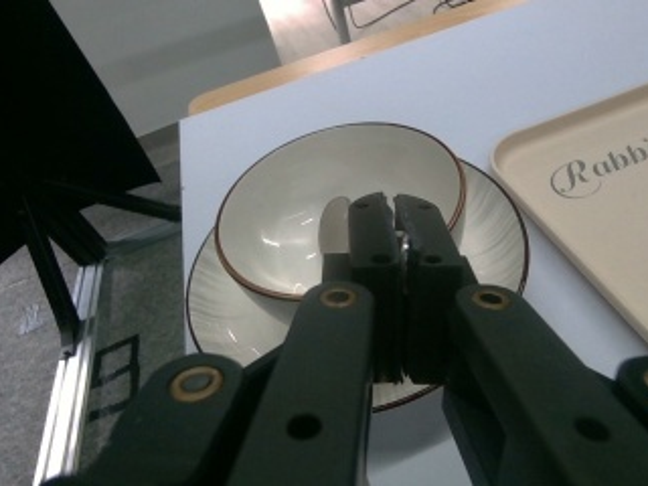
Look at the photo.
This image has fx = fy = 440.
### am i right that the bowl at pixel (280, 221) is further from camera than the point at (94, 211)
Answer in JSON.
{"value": false}

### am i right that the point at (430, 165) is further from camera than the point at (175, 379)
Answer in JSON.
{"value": true}

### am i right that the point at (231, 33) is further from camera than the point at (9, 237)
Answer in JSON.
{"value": true}

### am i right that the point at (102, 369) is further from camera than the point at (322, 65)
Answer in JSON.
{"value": true}

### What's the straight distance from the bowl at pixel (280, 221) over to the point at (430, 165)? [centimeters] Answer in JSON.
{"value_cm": 8.3}

